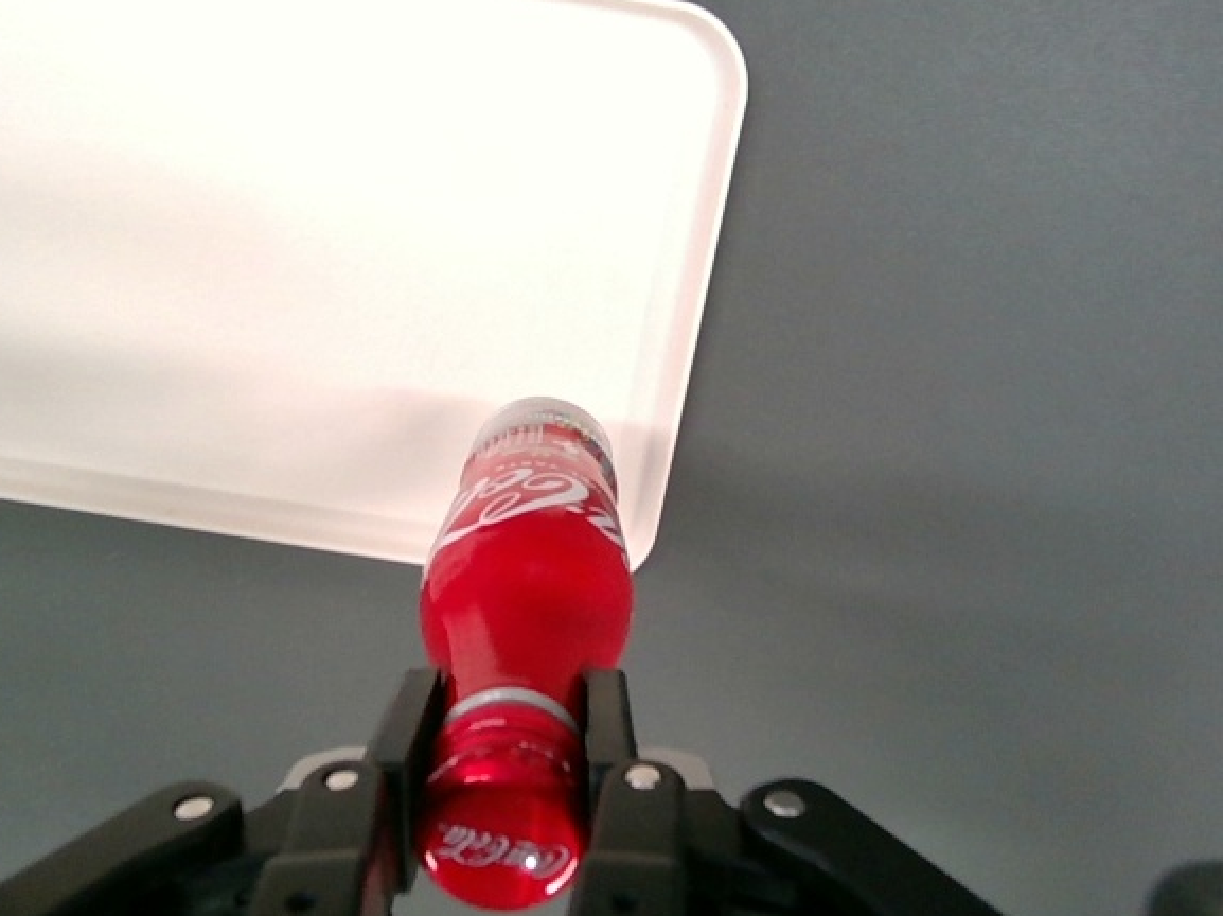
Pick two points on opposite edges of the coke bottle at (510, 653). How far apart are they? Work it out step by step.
True span ≈ 4.1 cm
Endpoints: (426, 653), (619, 655)
Apparent span = sqrt((619 - 426)^2 + (655 - 653)^2) = 193 px
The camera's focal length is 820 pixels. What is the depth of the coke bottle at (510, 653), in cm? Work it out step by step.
Distance from the camera = focal length * true span / apparent span = 820 * 4.1 / 193 = 17.4 cm
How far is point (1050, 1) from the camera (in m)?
0.34
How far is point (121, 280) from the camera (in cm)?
37.4
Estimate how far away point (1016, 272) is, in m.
0.37
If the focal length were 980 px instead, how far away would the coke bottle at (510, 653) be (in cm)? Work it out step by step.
Distance from the camera = focal length * true span / apparent span = 980 * 4.1 / 193 = 20.8 cm
